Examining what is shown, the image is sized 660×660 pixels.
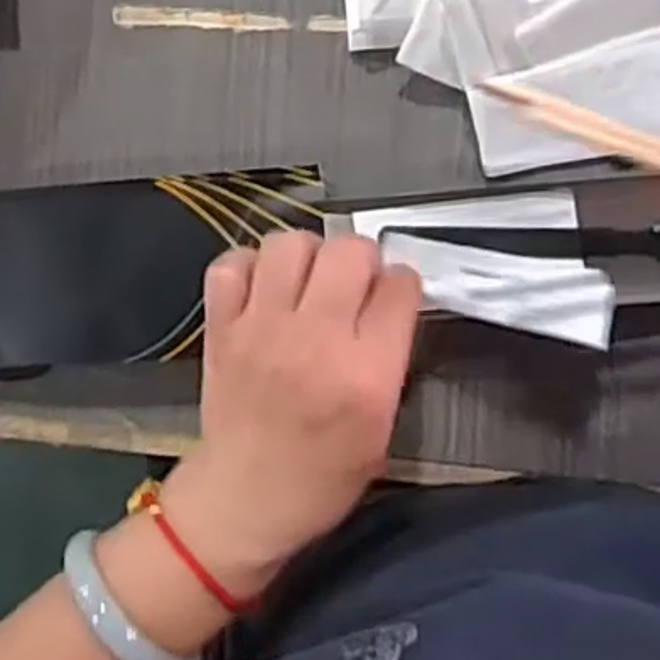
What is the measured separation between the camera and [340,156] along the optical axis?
0.460 metres

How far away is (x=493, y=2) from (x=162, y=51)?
6.23 inches

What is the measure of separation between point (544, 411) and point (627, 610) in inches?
6.43

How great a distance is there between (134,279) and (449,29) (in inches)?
6.97

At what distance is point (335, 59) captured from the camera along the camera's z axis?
45.4 cm

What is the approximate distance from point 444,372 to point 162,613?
169 mm

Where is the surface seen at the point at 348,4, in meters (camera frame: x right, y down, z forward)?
(0.009, -0.148, 0.443)

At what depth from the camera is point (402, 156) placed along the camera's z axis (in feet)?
1.499

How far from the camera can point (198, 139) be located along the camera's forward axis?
468 millimetres

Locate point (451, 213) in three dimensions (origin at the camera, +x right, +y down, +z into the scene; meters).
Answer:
(0.052, -0.051, 0.438)

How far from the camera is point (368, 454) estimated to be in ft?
1.228

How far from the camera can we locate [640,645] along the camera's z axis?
29.9 cm

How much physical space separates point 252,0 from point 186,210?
106 mm

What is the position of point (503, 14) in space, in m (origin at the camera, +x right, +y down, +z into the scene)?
(0.073, -0.133, 0.414)

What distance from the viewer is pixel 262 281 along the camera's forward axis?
37.2cm

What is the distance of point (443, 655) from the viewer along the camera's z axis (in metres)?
0.303

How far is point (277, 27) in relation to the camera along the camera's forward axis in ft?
1.492
